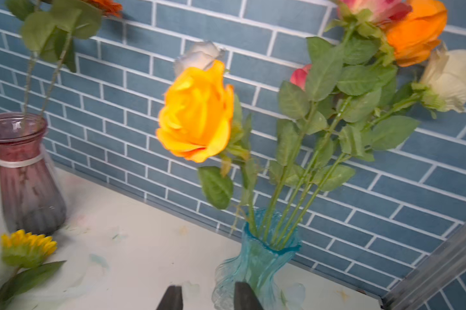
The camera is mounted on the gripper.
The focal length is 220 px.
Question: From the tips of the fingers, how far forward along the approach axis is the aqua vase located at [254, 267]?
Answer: approximately 6.2 inches

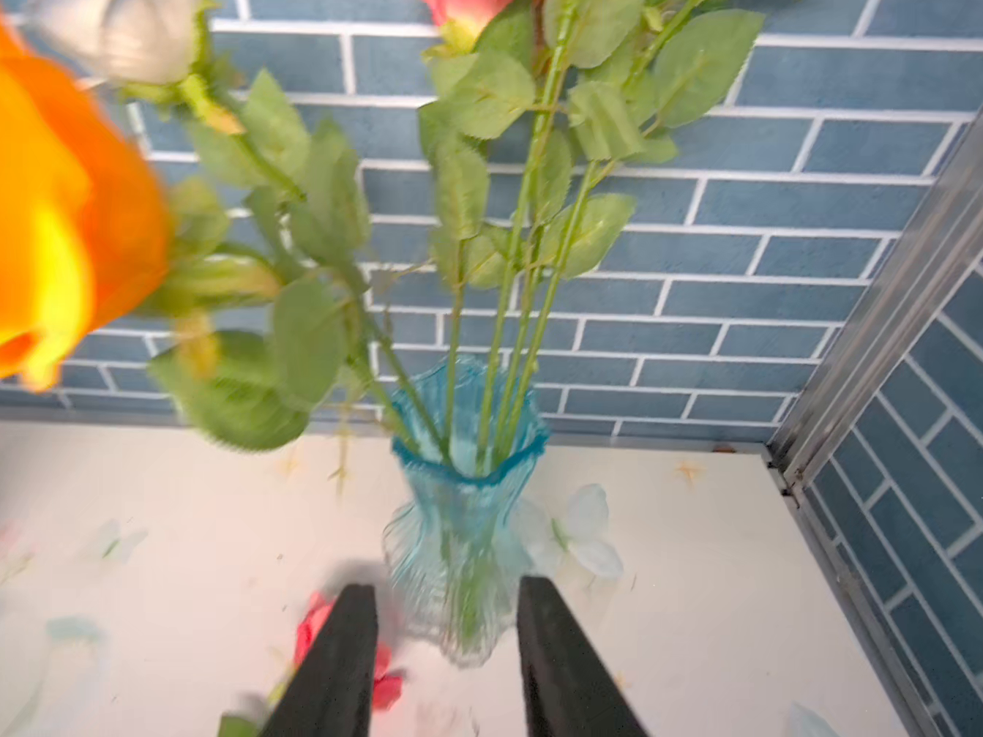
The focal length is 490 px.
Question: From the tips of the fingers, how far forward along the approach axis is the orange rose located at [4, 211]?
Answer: approximately 0.9 inches

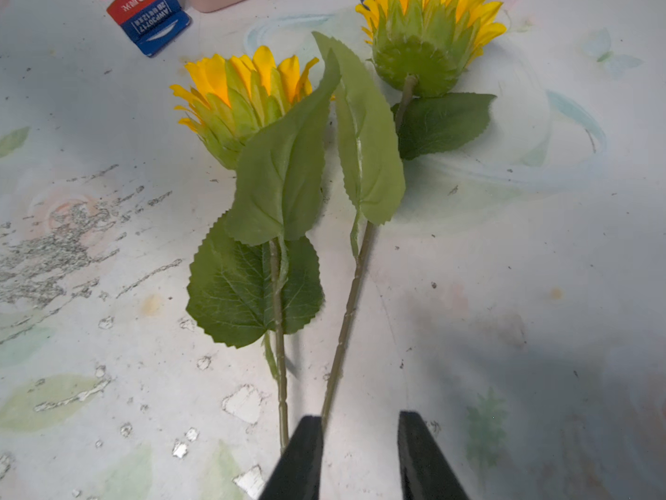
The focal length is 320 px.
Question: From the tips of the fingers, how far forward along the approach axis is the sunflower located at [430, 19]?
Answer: approximately 6.0 inches

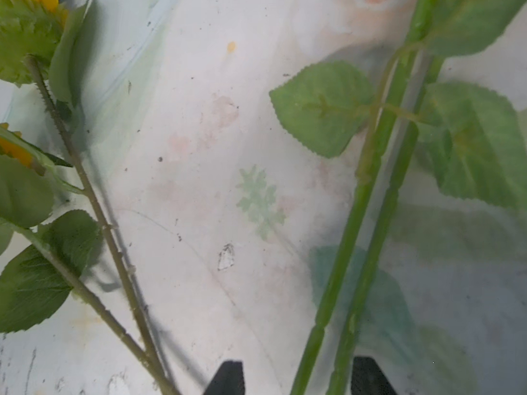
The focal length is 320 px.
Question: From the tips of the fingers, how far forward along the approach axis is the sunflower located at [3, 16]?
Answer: approximately 6.9 inches

